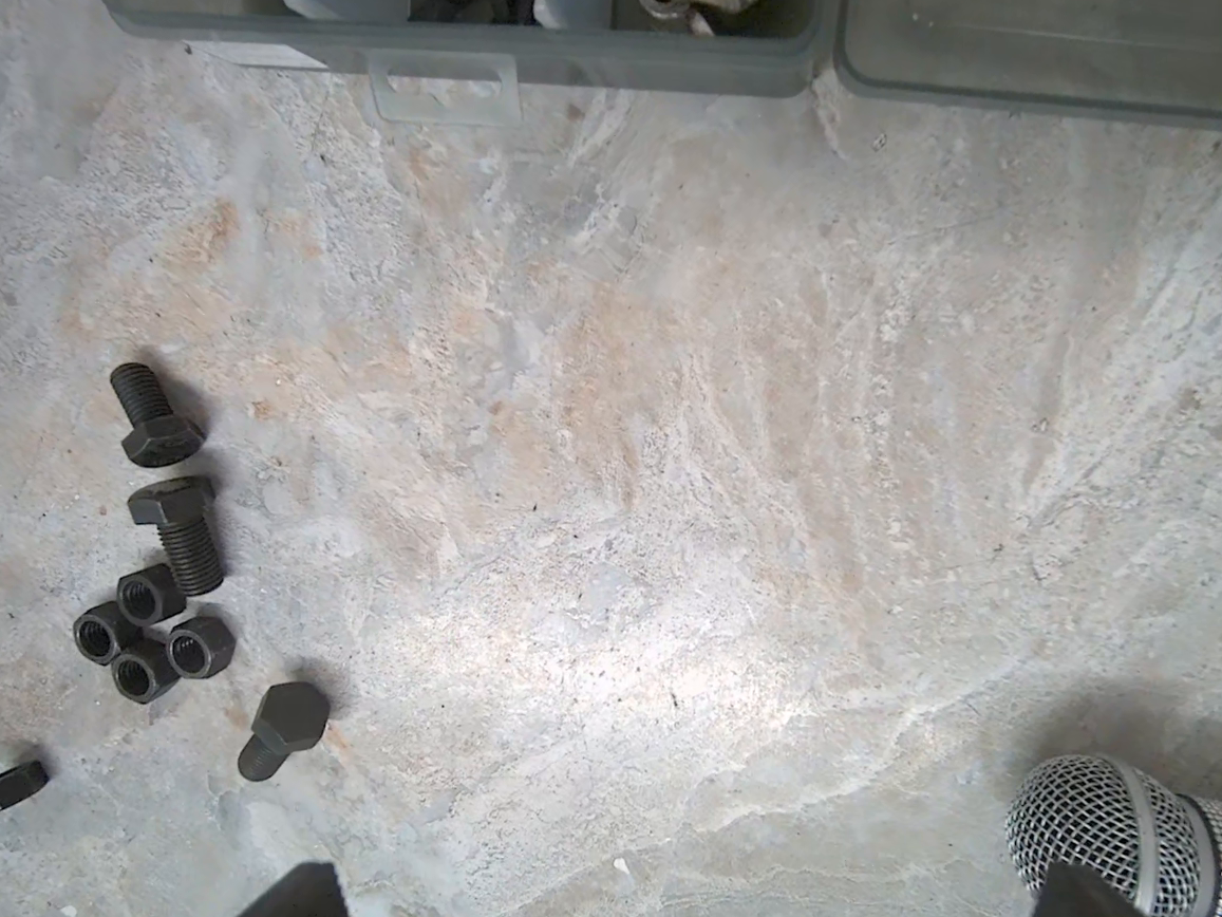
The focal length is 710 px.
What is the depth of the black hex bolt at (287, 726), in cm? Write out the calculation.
Real size ≈ 4.2 cm
Edge pixels: (266, 779), (305, 683)
Apparent size = √((305 − 266)² + (779 − 683)²) = 104 px
Distance = focal length × real size ÷ apparent size = 710 × 4.2 ÷ 104 = 28.7 cm
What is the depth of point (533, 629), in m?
0.270
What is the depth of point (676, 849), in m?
0.278
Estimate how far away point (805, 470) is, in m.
0.241
